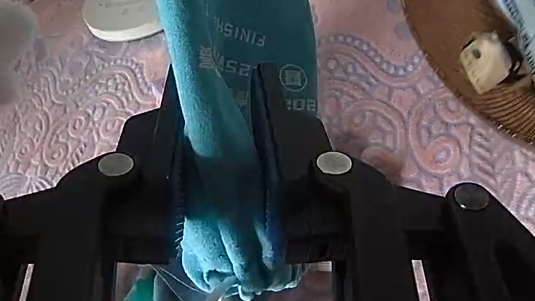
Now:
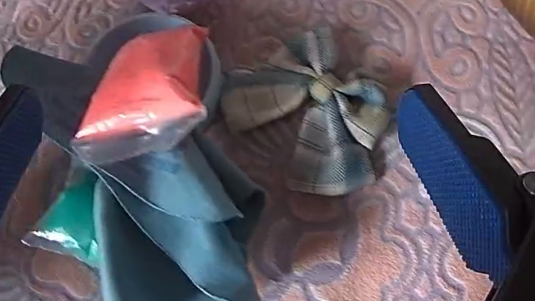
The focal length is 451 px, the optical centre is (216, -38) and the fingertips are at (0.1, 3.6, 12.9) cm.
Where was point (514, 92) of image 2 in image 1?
[493, 168]
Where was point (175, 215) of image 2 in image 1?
[207, 294]
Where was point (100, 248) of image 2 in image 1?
out of view
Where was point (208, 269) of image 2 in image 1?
out of view
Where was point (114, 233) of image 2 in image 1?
out of view
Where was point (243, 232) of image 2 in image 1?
out of view
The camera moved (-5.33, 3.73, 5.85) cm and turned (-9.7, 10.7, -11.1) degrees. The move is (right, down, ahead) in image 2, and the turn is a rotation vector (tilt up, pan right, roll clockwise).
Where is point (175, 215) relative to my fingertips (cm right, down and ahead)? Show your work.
Match in image 1: (207, 294)
Lens distortion: too large to triangulate
Depth ≈ 13.4 cm
Right of the camera ≈ -1.4 cm
Down from the camera ≈ 8.5 cm
From the fingertips = (right, down, depth) - fingertips = (-1.4, 8.5, 13.4) - (0.1, 3.6, 12.9) = (-1.5, 4.9, 0.5) cm
Would closing now pinch that exact spot? no
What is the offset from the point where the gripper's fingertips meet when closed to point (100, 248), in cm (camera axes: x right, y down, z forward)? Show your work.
Match in image 1: out of view, so can't triangulate
Depth ≈ 12.5 cm
Right of the camera ≈ -3.9 cm
Down from the camera ≈ 9.6 cm
From the fingertips = (right, down, depth) - fingertips = (-3.9, 9.6, 12.5) - (0.1, 3.6, 12.9) = (-4.0, 6.0, -0.4) cm
Would closing now pinch that exact spot? no
